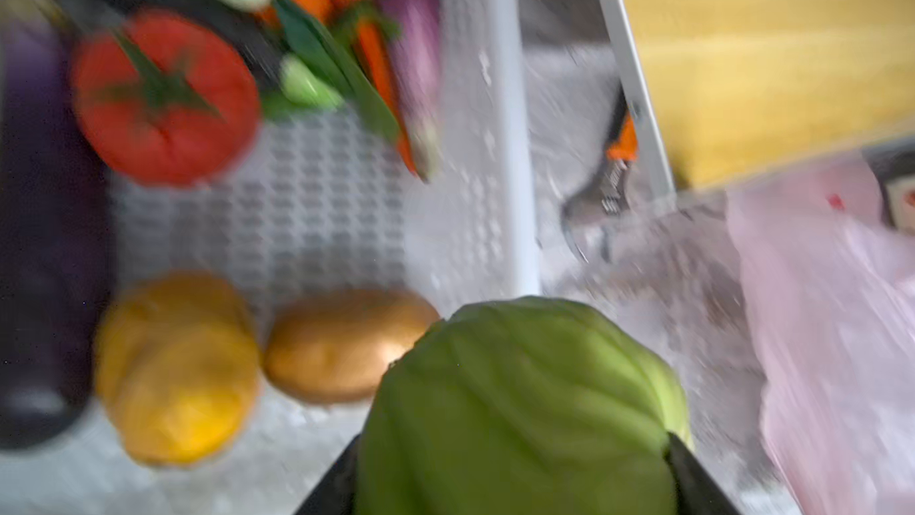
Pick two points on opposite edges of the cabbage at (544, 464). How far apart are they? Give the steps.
Actual span ≈ 5.2 cm
Opposite edges: (358, 464), (665, 464)
Span in the image = 665 - 358 = 307 px
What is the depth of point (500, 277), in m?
0.21
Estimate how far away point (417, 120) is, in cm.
25.5
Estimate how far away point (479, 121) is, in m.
0.23
